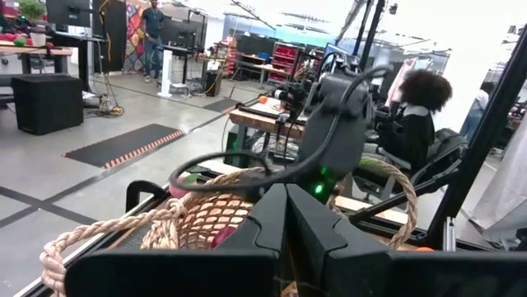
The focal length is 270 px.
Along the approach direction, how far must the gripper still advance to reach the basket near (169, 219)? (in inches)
6.2 inches more.
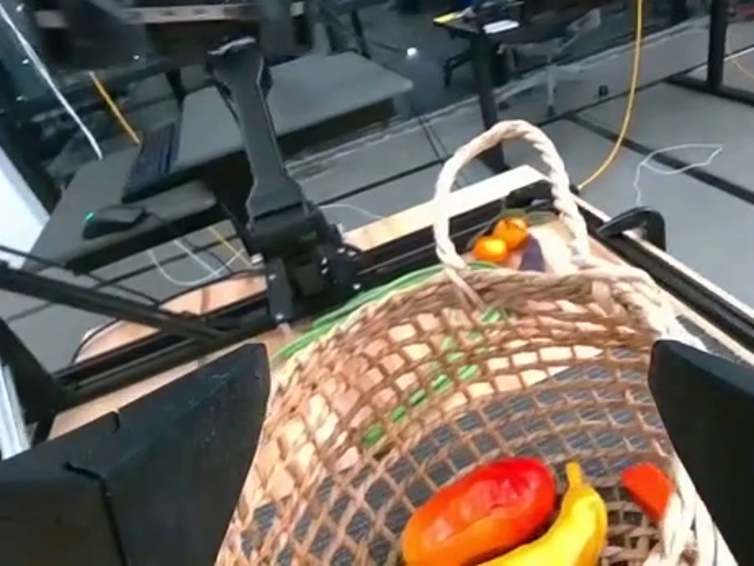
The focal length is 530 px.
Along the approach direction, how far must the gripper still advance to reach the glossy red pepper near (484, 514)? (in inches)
6.6 inches more.
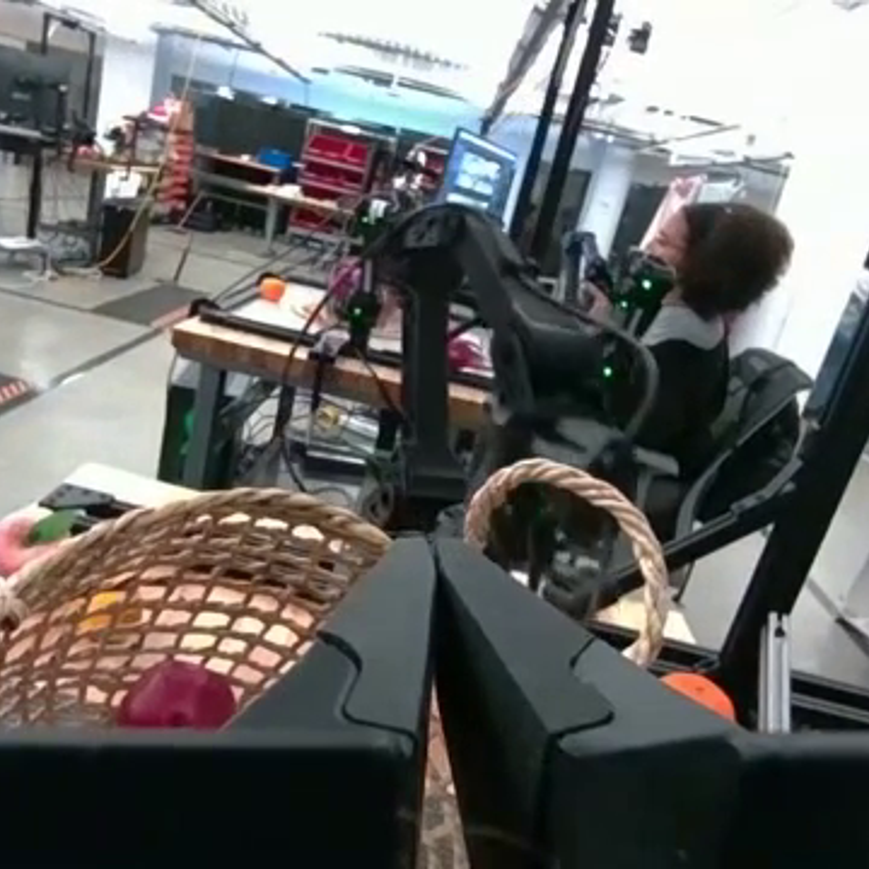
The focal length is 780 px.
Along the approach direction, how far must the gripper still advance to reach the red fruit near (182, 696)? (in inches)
12.6 inches more.
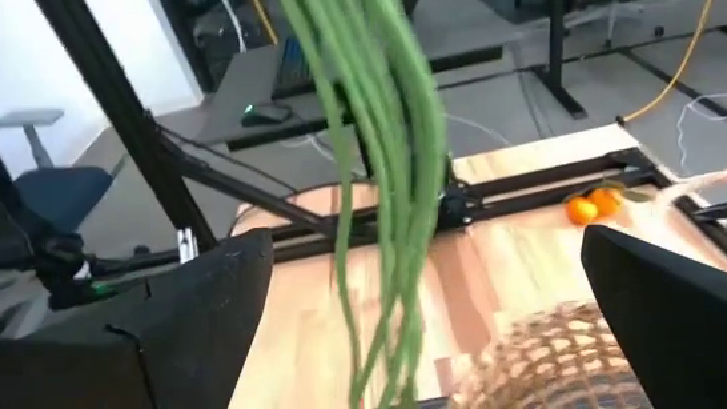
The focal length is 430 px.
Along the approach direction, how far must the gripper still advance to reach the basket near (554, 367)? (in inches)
8.0 inches more.
